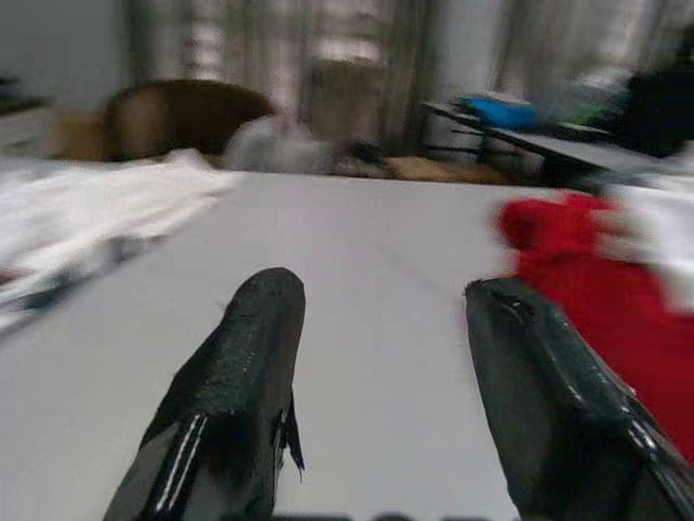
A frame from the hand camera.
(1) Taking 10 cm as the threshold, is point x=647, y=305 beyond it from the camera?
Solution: Yes
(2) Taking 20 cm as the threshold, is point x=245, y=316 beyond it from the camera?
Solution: No
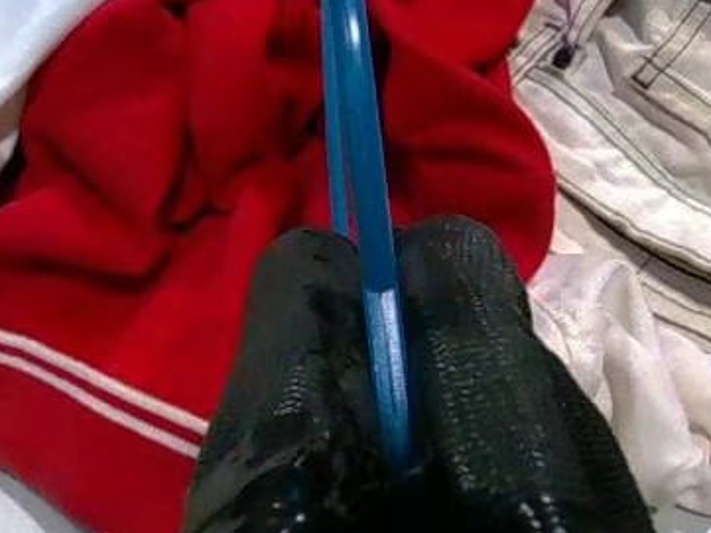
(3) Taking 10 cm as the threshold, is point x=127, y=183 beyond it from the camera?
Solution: Yes
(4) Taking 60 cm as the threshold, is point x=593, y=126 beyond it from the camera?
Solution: No
